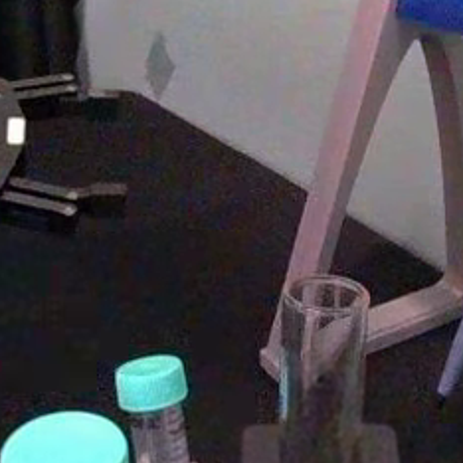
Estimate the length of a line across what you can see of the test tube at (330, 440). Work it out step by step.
Actual size: about 1.4 cm
Endpoints: (282, 439), (359, 441)
Size in pixels = sqrt((359 - 282)^2 + (441 - 439)^2) = 77 px
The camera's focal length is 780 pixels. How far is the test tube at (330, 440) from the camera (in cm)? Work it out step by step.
Distance from the camera = focal length * actual size / size in pixels = 780 * 1.4 / 77 = 14.2 cm
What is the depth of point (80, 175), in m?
0.71
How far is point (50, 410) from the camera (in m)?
0.42
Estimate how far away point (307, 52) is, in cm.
65.2
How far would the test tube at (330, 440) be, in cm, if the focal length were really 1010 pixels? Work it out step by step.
Distance from the camera = focal length * actual size / size in pixels = 1010 * 1.4 / 77 = 18.4 cm
